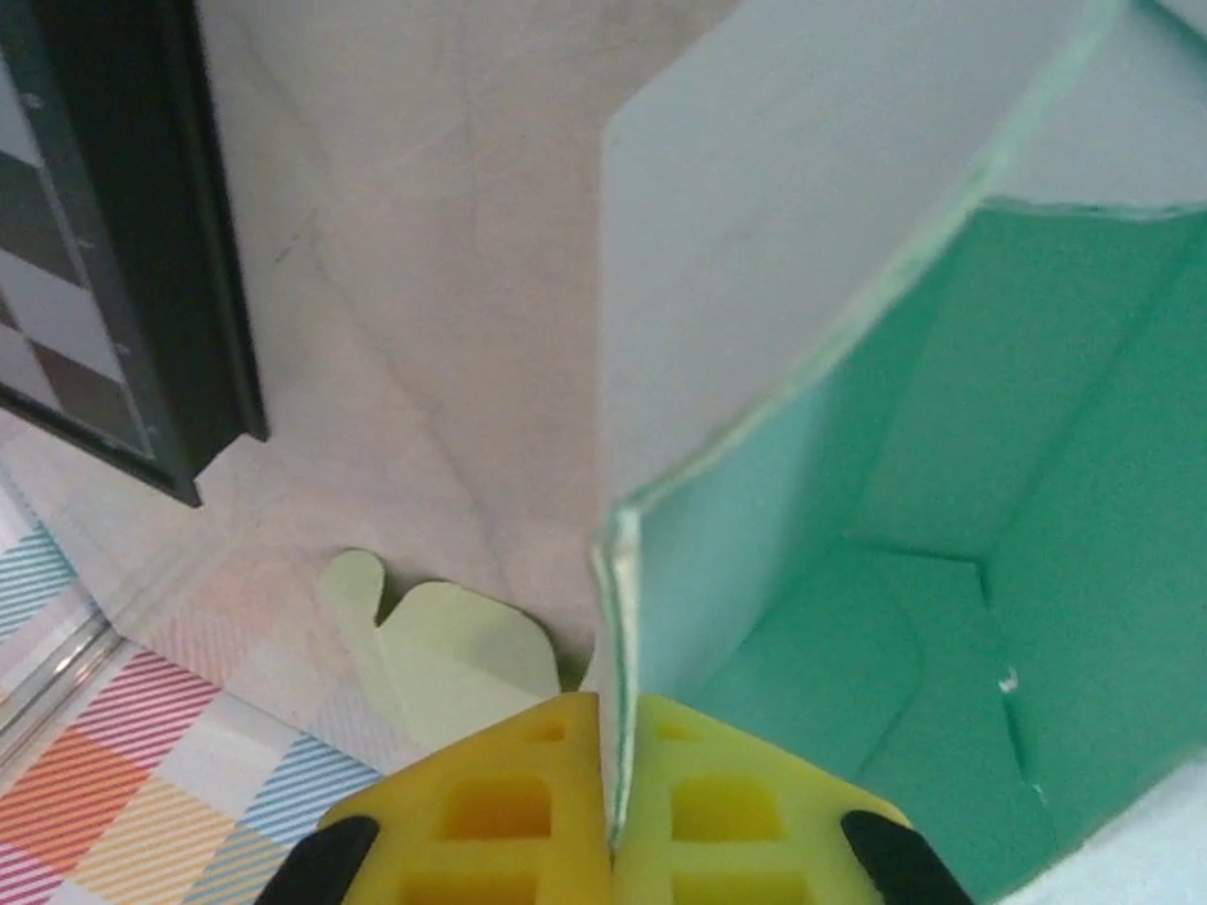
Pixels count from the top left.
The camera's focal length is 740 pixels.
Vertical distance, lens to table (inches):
6.1
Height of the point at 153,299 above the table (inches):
1.3
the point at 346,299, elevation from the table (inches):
0.0
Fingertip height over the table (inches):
4.6
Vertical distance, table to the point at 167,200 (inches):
0.7
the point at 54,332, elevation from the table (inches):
1.6
